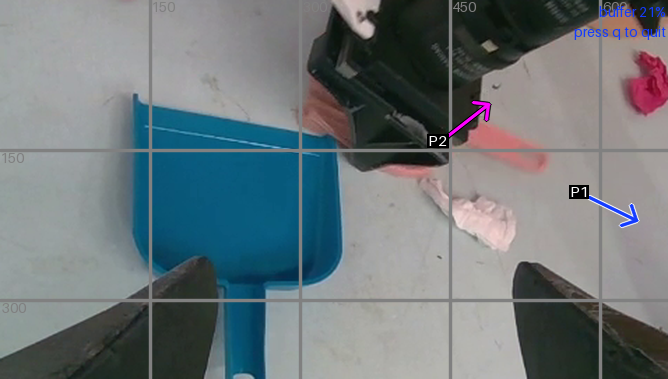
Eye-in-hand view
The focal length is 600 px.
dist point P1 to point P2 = 16.8 cm
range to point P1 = 50.3 cm
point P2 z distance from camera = 48.2 cm
